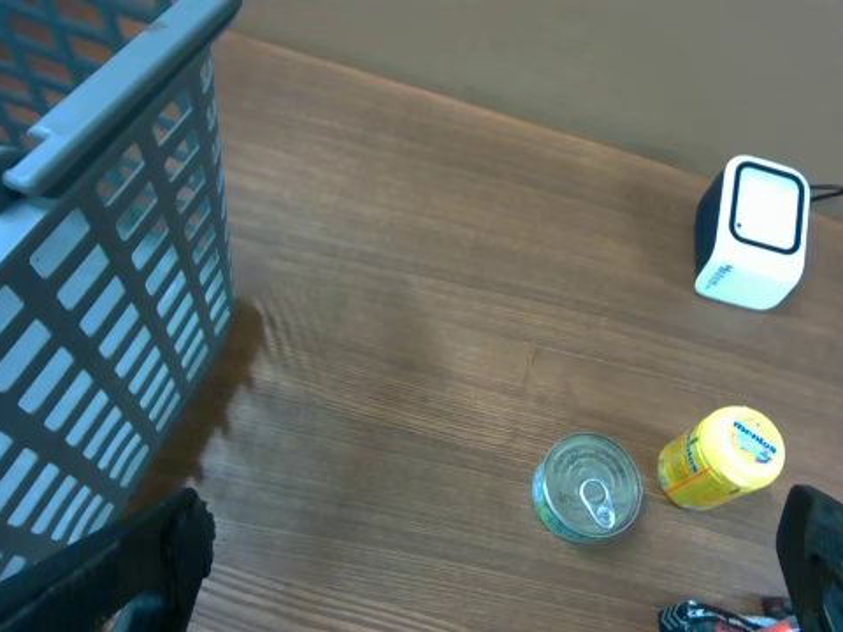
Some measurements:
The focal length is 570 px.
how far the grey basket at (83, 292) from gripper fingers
~209 mm
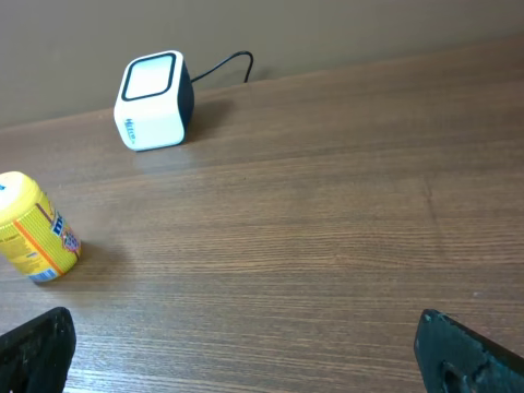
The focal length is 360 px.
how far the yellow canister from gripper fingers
~258 mm
